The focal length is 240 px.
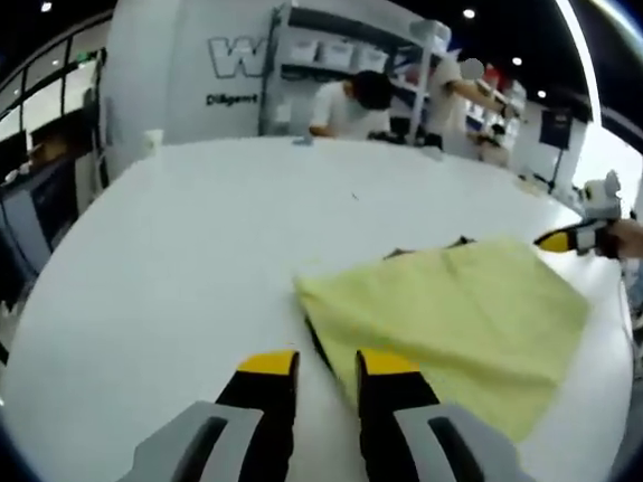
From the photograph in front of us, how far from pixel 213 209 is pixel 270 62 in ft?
7.75

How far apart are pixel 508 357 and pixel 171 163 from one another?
27.75 inches

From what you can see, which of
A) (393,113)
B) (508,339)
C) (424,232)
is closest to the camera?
(508,339)

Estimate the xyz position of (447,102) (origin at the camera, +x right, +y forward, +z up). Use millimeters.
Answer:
(791, 1164, 883)

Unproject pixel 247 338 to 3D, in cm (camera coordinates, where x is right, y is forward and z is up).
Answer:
(-5.2, 15.1, -6.8)

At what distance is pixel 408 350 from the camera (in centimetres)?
14.1

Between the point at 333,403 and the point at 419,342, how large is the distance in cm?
7.1

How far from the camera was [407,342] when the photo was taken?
0.14 metres

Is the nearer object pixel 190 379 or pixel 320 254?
pixel 190 379

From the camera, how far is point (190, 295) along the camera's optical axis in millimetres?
174

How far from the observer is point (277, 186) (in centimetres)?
39.4

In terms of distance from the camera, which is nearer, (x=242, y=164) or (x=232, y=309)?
(x=232, y=309)

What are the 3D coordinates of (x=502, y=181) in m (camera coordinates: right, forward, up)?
(0.923, 0.932, 0.311)

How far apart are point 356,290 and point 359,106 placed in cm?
126.3

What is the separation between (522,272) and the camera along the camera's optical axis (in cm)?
24.5

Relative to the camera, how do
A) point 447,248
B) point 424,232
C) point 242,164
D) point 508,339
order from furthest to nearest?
point 242,164 → point 424,232 → point 447,248 → point 508,339

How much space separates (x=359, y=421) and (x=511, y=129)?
5055 millimetres

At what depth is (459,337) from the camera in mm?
157

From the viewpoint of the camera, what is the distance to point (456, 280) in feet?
0.73

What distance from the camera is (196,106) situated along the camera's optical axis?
6.046 feet

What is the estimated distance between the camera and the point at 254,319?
0.545 ft

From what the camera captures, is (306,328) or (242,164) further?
(242,164)

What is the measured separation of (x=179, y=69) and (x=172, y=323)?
100.10 inches
